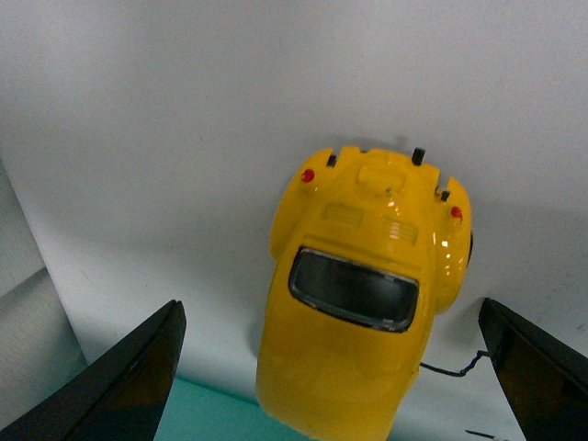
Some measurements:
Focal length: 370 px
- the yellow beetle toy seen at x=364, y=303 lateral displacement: 0.5cm to the right.
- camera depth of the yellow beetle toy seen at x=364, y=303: 7.5cm.
